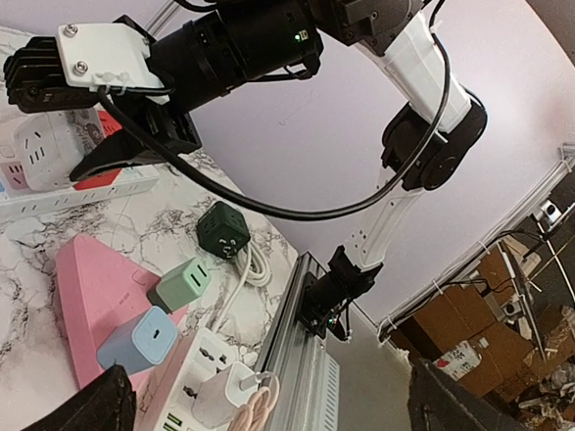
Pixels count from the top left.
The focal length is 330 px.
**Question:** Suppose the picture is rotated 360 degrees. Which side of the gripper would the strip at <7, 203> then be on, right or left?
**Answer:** Left

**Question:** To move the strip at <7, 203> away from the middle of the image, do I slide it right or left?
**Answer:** Left

